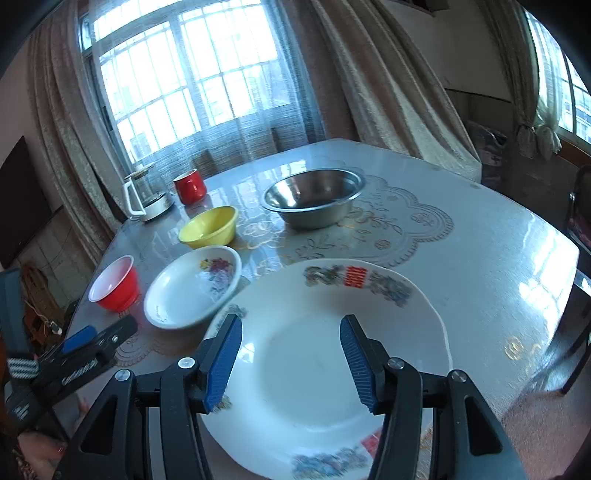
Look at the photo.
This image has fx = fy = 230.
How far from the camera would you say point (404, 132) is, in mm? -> About 857 mm from the camera.
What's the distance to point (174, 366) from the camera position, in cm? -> I'd say 7 cm.
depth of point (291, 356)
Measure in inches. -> The depth is 7 in.
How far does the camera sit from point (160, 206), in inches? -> It's about 24 in away.
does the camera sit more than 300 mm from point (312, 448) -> No
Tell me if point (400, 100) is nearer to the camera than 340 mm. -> No
